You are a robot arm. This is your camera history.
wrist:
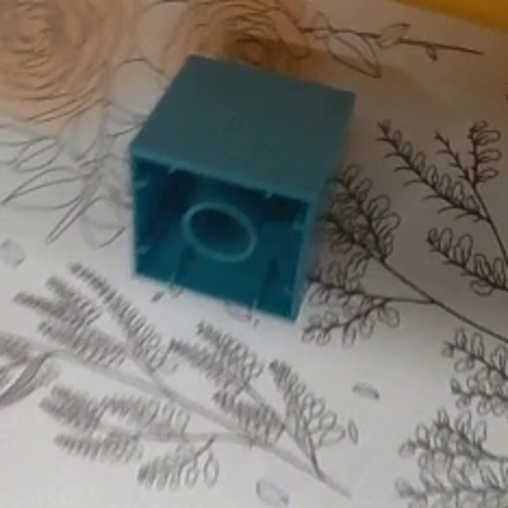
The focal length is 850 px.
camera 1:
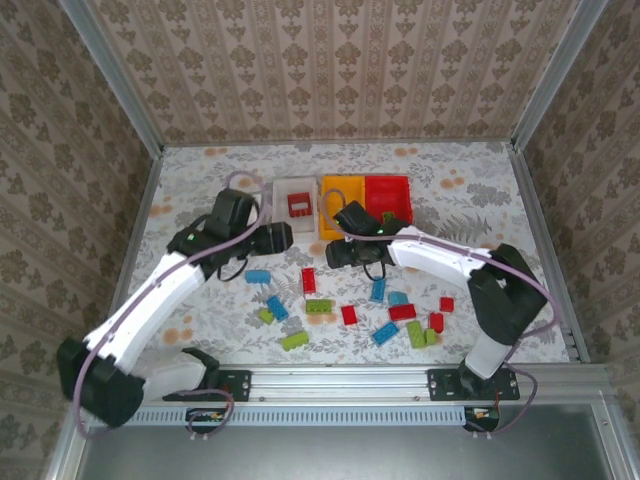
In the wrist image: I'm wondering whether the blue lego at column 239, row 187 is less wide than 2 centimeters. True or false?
false

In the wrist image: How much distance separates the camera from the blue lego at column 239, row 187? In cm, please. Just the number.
14.2

